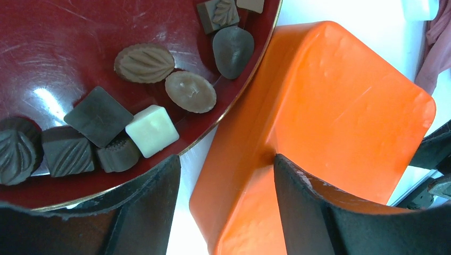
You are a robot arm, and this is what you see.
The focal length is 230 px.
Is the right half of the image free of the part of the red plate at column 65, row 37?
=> yes
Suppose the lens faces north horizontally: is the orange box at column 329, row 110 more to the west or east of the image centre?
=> east
